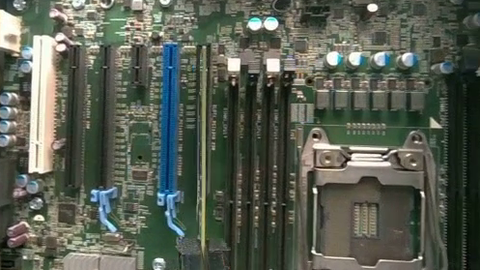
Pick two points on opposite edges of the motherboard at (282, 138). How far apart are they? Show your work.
True size ~ 27.2 cm
Opposite edges: (1, 124), (445, 147)
Size in pixels = sqrt((445 - 1)**2 + (147 - 124)**2) = 445 px
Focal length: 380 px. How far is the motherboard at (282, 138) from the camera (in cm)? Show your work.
Distance = focal length * true size / size in pixels = 380 * 27.2 / 445 = 23.2 cm
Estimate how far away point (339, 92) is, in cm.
22.2
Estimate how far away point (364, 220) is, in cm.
22.0
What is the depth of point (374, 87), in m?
0.223
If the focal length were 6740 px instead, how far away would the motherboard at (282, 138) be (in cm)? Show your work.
Distance = focal length * true size / size in pixels = 6740 * 27.2 / 445 = 412.0 cm
